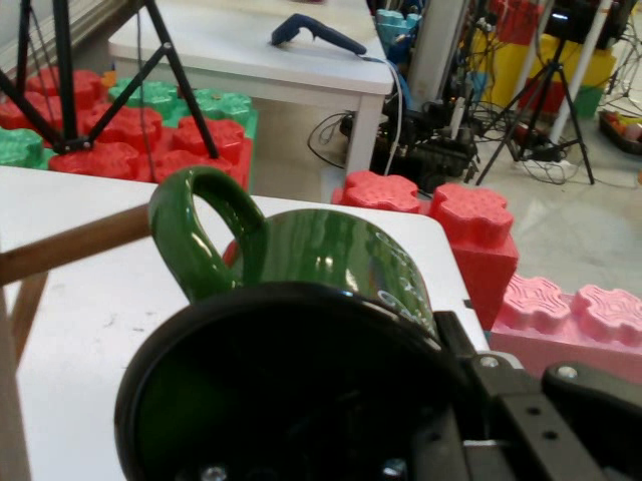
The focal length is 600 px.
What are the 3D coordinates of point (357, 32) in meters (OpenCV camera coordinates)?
(0.100, -0.577, 1.692)

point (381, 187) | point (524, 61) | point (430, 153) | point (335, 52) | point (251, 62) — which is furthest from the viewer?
point (524, 61)

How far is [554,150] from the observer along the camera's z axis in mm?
2565

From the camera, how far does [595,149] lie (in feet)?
9.56

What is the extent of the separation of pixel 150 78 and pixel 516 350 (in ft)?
3.00

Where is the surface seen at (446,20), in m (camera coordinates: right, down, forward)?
(0.423, -0.742, 2.062)

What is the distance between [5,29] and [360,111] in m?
0.87

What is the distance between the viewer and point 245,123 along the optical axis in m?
1.25

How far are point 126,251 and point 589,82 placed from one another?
306.4 centimetres

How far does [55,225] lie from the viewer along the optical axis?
0.70 meters

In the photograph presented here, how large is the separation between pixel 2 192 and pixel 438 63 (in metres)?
1.71

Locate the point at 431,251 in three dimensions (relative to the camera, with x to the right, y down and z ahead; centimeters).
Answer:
(13.9, 1.4, 76.5)

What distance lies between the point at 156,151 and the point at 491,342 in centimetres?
68.4

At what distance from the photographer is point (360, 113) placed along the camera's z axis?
1.35m

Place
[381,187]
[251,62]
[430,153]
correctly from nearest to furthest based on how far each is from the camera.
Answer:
[381,187] → [251,62] → [430,153]

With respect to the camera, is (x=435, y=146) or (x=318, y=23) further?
(x=435, y=146)

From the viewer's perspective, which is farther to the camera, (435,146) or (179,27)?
(435,146)

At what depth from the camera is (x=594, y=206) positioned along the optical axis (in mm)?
2381

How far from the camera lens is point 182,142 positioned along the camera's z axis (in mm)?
1093

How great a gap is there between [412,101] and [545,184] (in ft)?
2.28

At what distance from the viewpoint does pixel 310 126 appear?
2.63 metres

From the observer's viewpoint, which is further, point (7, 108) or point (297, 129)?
point (297, 129)

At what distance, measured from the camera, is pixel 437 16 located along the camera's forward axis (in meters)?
2.06
